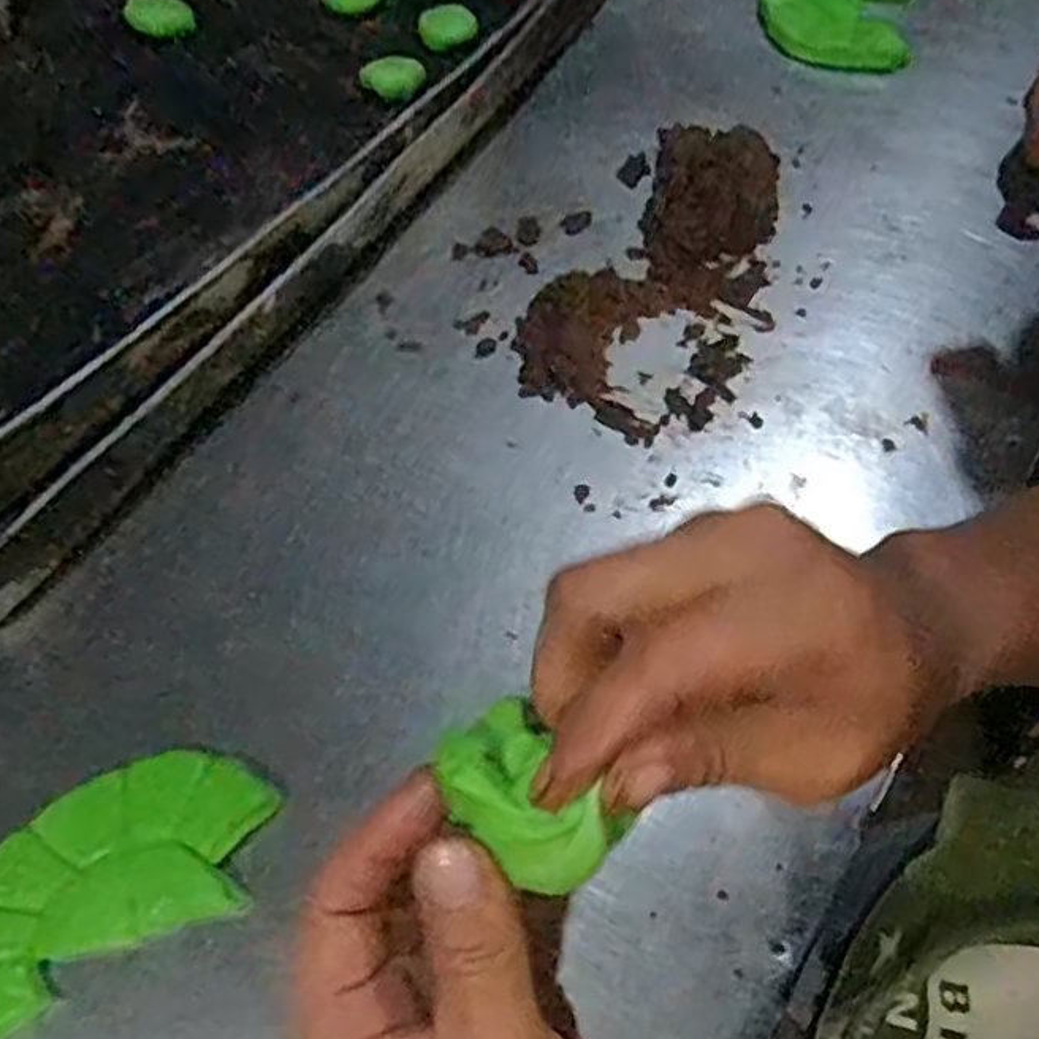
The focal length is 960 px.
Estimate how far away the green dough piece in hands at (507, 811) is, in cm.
22.4
